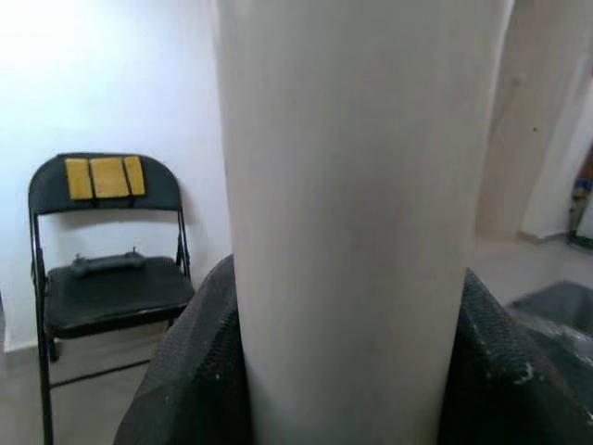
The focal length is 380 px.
Q1. Give me the direct distance from pixel (404,54) to pixel (171,336). [centimetres] No need to be exact.
A1. 6 centimetres

Q2. Which one is more in the foreground, pixel (251,262) or pixel (78,315)?
A2. pixel (251,262)

Q3. I'd like the distance from the camera to pixel (452,306). [centimetres] No need to be exact.
A3. 6 centimetres

Q4. How much distance separates the camera from pixel (337,236)? [centimetres] No need to be exact.
A4. 5 centimetres

Q5. distance camera pixel (404,54)
[centimetres] No need to be exact.
A5. 5 centimetres

Q6. i need the depth for pixel (171,336)
[centimetres] No need to be exact.
A6. 6 centimetres

